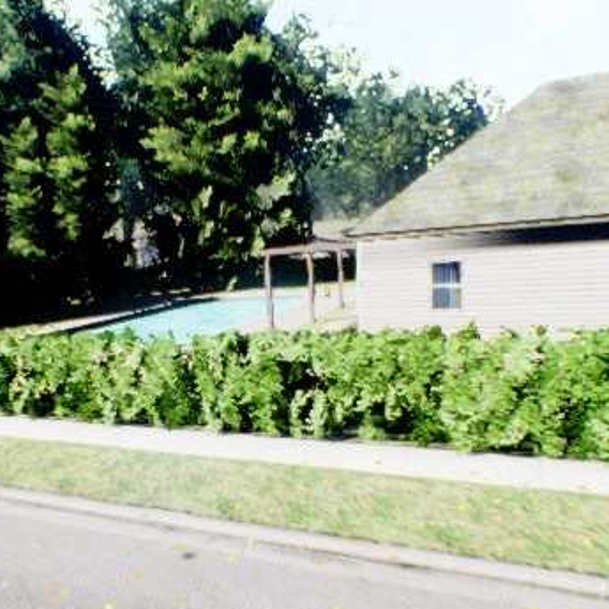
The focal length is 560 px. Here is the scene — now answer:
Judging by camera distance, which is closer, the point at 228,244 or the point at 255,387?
the point at 255,387

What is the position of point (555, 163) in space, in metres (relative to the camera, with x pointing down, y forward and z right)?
(-3.86, 18.05, 7.00)

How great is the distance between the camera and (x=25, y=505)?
7330 millimetres

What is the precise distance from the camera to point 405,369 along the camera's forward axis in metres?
8.79

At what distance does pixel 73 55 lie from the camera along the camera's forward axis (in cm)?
5535

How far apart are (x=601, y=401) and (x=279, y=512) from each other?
4558mm

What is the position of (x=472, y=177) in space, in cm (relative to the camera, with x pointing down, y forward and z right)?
(-366, 1859, 488)

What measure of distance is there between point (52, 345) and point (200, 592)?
7.54m

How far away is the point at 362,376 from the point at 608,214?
33.8ft

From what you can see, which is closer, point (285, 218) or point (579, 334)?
point (579, 334)

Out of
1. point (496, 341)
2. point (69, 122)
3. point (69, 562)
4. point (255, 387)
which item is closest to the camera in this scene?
point (69, 562)

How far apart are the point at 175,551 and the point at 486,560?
128 inches

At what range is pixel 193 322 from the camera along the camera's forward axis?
131 feet

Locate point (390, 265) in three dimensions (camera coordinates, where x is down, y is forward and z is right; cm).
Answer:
(-106, 1811, 251)

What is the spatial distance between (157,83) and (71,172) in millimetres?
9390

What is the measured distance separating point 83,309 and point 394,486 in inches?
1368

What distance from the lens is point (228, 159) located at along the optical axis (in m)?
43.7

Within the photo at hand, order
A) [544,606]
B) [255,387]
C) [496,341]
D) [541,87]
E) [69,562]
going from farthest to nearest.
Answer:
[541,87] > [255,387] > [496,341] > [69,562] > [544,606]

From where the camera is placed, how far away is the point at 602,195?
16.6 m

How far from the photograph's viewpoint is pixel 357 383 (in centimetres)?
912

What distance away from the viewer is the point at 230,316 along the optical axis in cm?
4097

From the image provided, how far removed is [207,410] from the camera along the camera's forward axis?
9.85 m

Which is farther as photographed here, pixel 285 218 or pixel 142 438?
pixel 285 218
